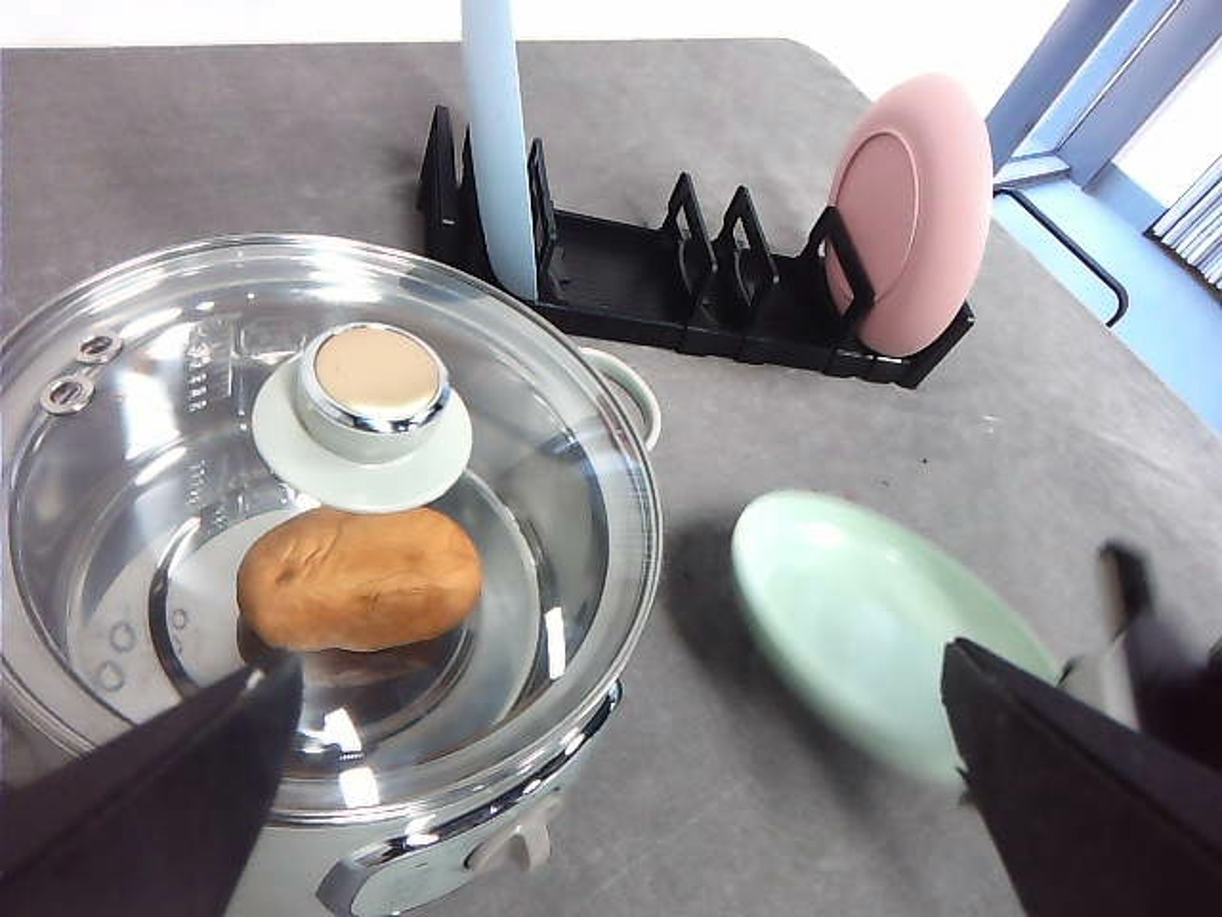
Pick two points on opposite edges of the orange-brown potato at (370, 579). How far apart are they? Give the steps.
Real span ≈ 9.4 cm
Edges: (237, 579), (480, 579)
Span in the image = 480 − 237 = 243 px
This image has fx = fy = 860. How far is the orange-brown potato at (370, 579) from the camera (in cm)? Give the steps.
Depth = focal length × real span ÷ span in the image = 860 × 9.4 ÷ 243 = 33.3 cm
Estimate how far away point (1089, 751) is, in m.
0.09
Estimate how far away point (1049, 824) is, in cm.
9.4
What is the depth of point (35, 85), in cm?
57.2
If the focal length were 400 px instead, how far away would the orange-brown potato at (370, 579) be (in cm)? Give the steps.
Depth = focal length × real span ÷ span in the image = 400 × 9.4 ÷ 243 = 15.5 cm
